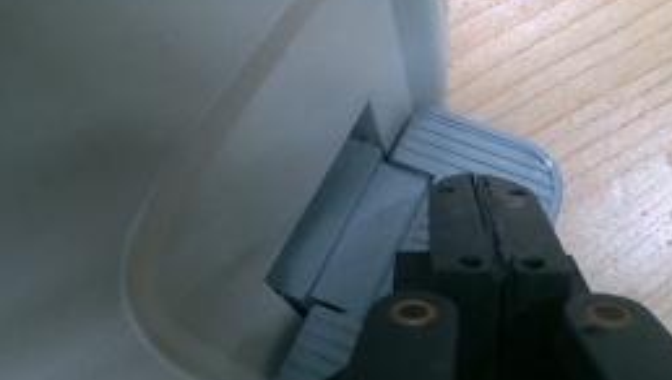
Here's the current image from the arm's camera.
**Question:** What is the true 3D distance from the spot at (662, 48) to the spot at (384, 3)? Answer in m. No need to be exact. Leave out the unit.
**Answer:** 0.09

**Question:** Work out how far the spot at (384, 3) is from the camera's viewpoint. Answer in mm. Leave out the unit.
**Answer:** 100

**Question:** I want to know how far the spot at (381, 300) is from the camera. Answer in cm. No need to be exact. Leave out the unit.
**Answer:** 7

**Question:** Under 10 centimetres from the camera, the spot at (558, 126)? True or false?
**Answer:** false

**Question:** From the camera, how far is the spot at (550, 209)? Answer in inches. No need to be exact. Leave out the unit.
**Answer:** 4

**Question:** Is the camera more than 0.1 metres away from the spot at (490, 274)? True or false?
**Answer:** false

